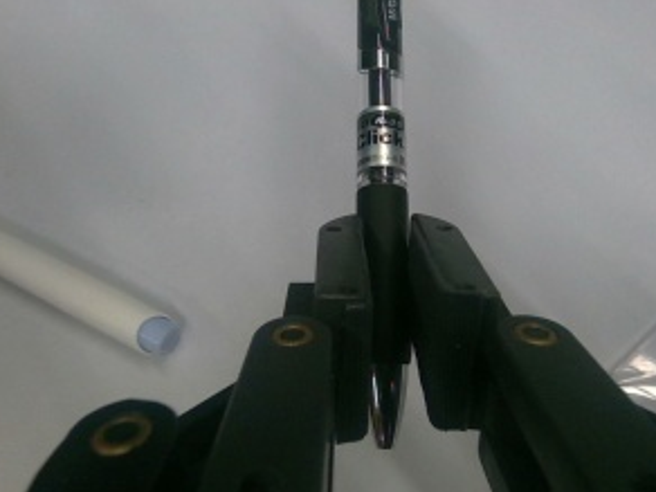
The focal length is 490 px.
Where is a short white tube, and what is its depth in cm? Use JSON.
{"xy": [79, 295], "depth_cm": 14.6}
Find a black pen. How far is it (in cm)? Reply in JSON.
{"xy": [380, 196], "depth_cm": 8.9}
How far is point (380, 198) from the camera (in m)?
0.089
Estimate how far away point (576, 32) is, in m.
0.182
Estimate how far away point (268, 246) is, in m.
0.160
